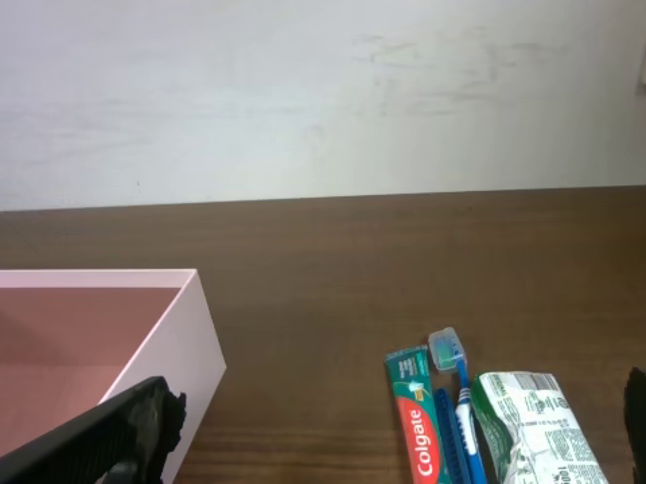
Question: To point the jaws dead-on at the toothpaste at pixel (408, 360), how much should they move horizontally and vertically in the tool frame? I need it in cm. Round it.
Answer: 2 right / 15 down

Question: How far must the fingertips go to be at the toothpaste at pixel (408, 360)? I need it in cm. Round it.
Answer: 24

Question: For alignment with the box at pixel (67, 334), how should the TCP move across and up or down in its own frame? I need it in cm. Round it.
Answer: 24 left / 13 down

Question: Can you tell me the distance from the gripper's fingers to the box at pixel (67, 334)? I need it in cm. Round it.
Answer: 34

